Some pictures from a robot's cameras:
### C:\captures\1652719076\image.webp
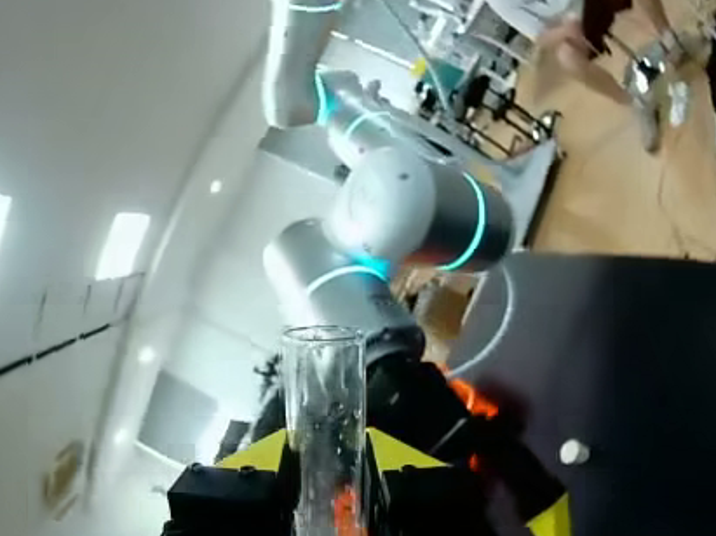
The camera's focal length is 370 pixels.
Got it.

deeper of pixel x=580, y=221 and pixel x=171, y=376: Pixel x=171, y=376.
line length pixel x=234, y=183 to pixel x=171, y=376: 3.11 m.
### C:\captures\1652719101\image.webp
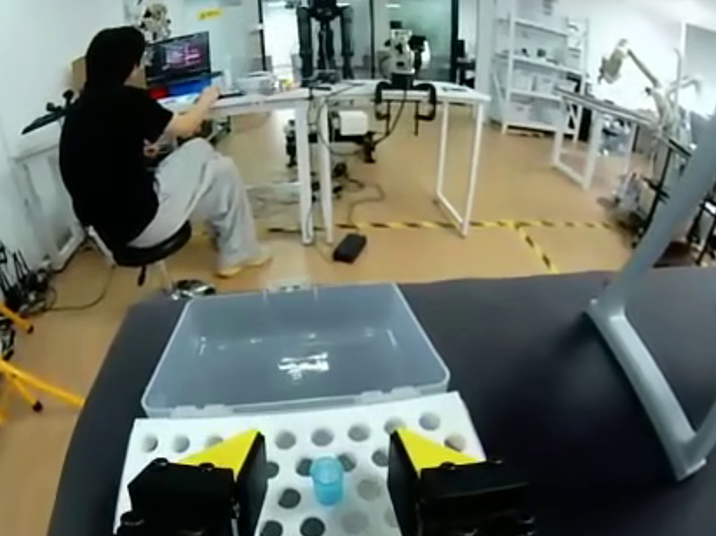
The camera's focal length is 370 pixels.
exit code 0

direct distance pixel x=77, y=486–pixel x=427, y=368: 0.21 m.
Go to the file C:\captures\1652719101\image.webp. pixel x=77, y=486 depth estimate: 0.14 m.
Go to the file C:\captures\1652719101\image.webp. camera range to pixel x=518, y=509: 0.07 m.
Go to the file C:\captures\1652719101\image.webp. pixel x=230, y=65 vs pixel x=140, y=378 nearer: Pixel x=140, y=378.
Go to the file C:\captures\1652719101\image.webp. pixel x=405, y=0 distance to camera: 4.41 m.
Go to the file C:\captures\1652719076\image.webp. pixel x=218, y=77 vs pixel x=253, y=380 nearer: Pixel x=218, y=77.
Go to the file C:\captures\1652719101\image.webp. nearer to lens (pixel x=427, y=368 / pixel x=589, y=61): Pixel x=427, y=368.
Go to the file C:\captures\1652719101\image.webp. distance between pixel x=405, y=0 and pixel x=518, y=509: 5.97 m.
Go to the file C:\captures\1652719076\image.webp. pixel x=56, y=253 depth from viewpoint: 1.84 m.
